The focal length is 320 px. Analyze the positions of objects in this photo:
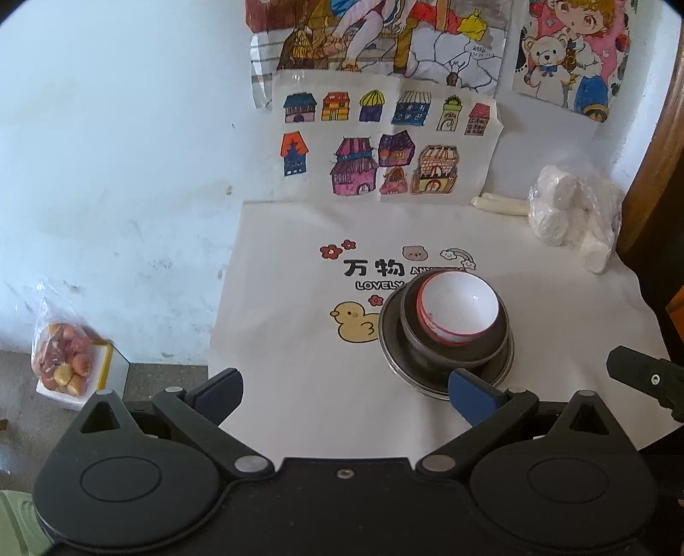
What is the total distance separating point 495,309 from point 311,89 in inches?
15.16

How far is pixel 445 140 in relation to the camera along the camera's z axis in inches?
18.71

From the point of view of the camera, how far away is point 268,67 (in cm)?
35.7

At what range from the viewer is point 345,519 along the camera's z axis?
0.044m

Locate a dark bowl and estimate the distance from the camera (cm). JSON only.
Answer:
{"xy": [453, 351], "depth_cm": 30.5}

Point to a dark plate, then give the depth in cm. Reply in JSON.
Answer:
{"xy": [393, 342], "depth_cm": 33.9}

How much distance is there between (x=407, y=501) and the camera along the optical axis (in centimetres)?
4.8

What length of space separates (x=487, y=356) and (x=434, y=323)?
0.216ft

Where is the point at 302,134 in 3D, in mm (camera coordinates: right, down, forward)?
(-67, -246, 452)

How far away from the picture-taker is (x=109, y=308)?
2.403 ft

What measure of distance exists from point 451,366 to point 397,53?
42.0cm

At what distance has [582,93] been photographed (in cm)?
37.3

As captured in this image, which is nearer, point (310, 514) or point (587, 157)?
point (310, 514)

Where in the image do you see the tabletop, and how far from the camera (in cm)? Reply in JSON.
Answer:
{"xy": [299, 377], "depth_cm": 34.6}

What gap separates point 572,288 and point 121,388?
1.303m

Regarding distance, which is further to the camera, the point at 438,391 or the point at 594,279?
the point at 594,279

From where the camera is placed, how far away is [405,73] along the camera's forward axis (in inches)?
15.01

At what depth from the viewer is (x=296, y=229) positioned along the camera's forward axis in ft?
1.643

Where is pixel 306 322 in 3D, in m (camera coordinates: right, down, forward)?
(-0.048, 0.037, 0.393)

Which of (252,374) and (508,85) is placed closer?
(252,374)
